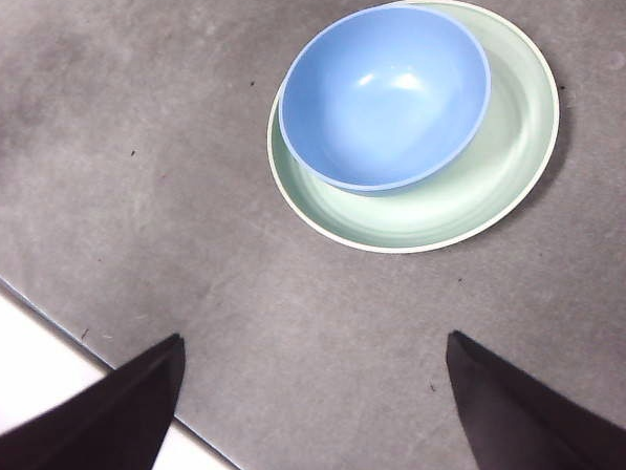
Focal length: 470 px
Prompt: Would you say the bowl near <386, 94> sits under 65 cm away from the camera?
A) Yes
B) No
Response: A)

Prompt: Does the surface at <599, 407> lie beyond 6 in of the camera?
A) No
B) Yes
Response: B)

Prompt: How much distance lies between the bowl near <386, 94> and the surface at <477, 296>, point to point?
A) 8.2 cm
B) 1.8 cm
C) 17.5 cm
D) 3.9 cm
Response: C)

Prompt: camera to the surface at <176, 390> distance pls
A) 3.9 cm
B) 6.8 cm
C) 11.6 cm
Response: C)

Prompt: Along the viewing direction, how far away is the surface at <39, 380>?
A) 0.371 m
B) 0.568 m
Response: A)

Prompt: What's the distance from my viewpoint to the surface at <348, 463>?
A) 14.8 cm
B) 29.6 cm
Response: B)

